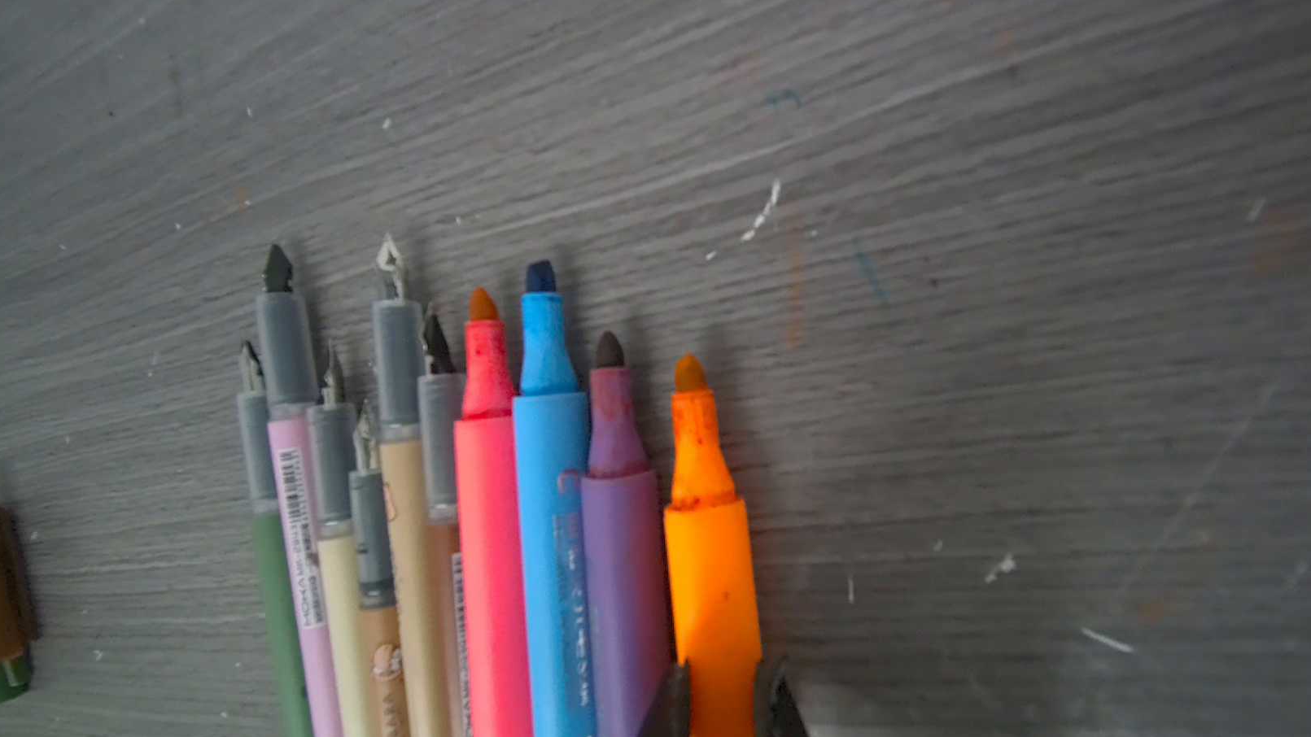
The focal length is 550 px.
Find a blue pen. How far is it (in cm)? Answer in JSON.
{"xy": [551, 404], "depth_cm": 10.8}
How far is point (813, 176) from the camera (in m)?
0.101
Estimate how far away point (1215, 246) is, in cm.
8.1
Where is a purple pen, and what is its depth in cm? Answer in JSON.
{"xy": [280, 306], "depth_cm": 13.9}
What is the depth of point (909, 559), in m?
0.097
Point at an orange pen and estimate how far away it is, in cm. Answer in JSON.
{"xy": [703, 520], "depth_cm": 9.6}
